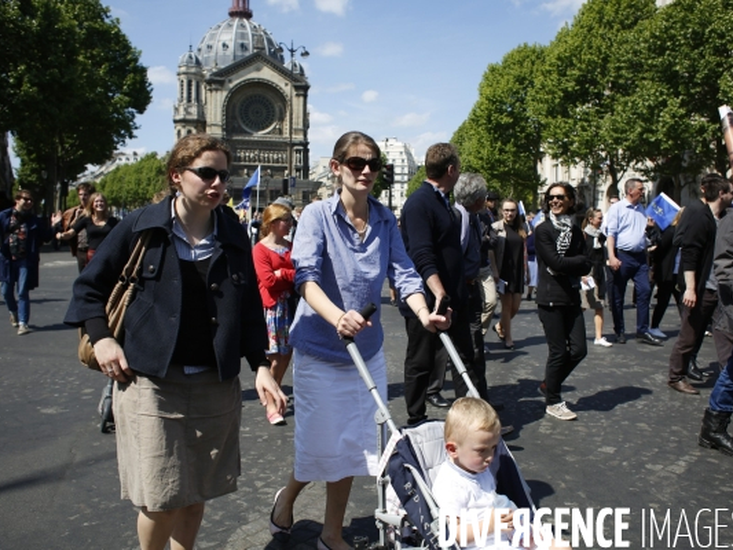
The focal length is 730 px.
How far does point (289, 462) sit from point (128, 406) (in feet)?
7.65

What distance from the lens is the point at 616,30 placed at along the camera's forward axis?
3720 cm

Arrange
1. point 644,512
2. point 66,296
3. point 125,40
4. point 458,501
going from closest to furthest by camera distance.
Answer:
1. point 458,501
2. point 644,512
3. point 66,296
4. point 125,40

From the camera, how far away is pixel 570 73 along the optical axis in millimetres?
37477

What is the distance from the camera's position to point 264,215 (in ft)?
22.3

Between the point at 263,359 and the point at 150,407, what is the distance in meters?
0.53

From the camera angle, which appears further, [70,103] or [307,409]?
[70,103]

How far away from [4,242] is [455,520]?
1013cm

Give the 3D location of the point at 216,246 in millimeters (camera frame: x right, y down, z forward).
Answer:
(-649, -122, 3159)

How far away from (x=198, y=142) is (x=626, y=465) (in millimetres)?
3797

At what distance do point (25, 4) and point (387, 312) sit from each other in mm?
26774

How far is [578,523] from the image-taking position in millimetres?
4163

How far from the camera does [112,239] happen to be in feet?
10.1

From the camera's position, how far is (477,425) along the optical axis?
121 inches

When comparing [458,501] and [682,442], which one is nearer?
[458,501]

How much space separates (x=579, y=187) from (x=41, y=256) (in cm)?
3780

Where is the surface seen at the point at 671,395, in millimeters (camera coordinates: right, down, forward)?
(3030, 1194, 7129)

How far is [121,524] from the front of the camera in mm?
4159

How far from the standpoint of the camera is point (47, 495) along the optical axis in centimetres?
461

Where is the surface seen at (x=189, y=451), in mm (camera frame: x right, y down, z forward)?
(-750, 748, 3089)

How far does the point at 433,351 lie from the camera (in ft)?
17.2

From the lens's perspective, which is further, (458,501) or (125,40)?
(125,40)

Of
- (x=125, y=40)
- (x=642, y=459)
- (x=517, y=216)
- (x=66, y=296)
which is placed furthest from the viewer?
(x=125, y=40)
